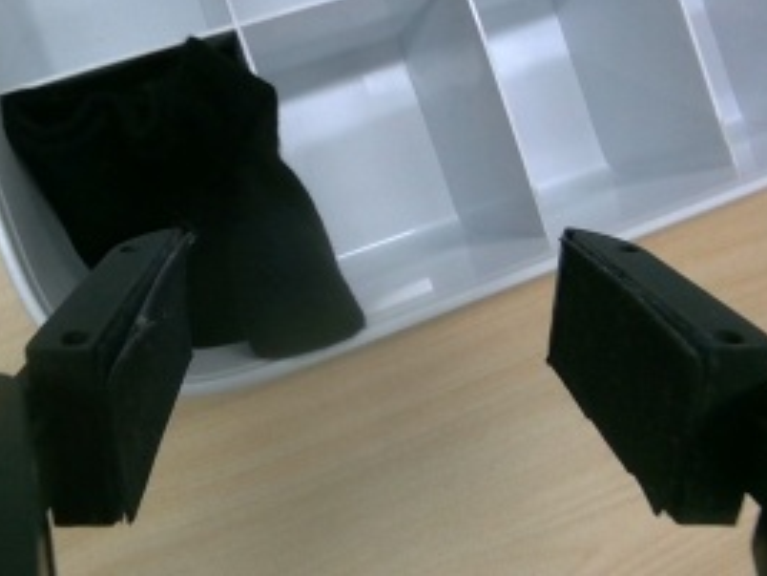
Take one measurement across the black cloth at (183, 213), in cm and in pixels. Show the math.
True size: about 5.8 cm
Edges: (80, 254), (291, 171)
Size in the image = sqrt((291 - 80)^2 + (254 - 171)^2) = 227 px
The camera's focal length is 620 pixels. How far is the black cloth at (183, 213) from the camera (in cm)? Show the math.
Distance = focal length * true size / size in the image = 620 * 5.8 / 227 = 15.8 cm
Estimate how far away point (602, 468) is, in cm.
22.9
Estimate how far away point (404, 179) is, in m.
0.213
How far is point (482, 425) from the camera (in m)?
0.221
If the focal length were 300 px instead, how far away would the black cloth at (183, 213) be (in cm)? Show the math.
Distance = focal length * true size / size in the image = 300 * 5.8 / 227 = 7.7 cm
